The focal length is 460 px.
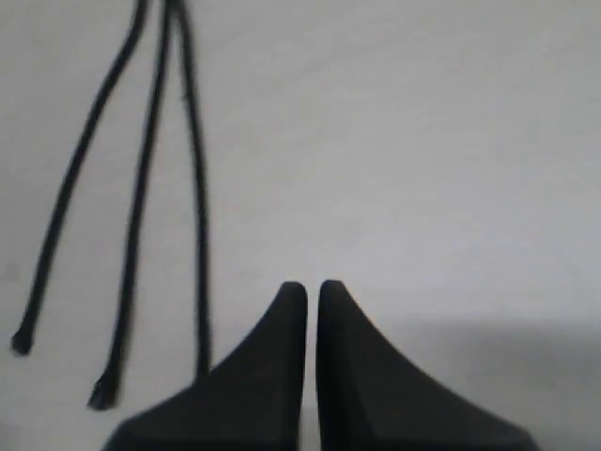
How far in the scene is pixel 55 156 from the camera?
37.2cm

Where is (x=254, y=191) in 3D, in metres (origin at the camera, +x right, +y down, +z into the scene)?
(-0.028, -0.009, 0.287)

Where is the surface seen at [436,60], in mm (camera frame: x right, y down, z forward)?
(74, -79, 252)

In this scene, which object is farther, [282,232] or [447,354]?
[282,232]

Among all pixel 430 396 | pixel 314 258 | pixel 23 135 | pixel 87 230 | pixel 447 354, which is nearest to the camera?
pixel 430 396

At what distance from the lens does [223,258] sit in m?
0.288

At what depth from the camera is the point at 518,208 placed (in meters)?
0.222

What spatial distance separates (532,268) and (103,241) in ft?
0.898

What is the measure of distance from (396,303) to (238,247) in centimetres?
10.2

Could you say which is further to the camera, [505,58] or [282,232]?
[282,232]

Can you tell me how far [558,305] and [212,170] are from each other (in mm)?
208

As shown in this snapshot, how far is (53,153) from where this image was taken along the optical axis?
37.4cm

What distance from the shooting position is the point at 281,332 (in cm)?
8.8

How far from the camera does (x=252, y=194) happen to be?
28.8 centimetres

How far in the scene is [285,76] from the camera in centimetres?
29.2

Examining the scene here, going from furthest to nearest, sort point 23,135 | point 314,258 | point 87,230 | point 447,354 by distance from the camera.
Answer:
point 23,135, point 87,230, point 314,258, point 447,354

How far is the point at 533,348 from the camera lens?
210 mm

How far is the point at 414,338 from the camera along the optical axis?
0.763 ft

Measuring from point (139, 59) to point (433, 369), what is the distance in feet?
0.962

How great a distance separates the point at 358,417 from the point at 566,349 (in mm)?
185

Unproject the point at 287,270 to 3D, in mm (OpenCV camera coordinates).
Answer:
(-7, 37, 268)

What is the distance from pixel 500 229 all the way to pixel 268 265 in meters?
0.128

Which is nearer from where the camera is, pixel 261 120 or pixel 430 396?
pixel 430 396
